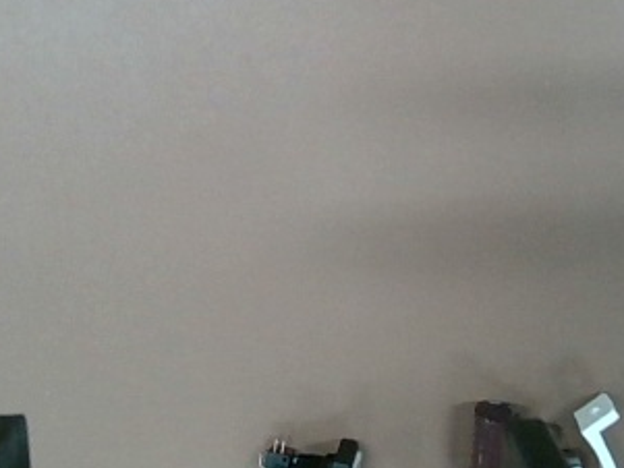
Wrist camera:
distance camera pixel column 444, row 3
Reply in plain English.

Depth: 47.9 centimeters.

Depth reading at pixel column 30, row 158? Reply in plain English.

I'd estimate 51.3 centimeters.

Depth estimate for pixel column 417, row 65, please. Reply in plain English.

About 48.9 centimeters from the camera.

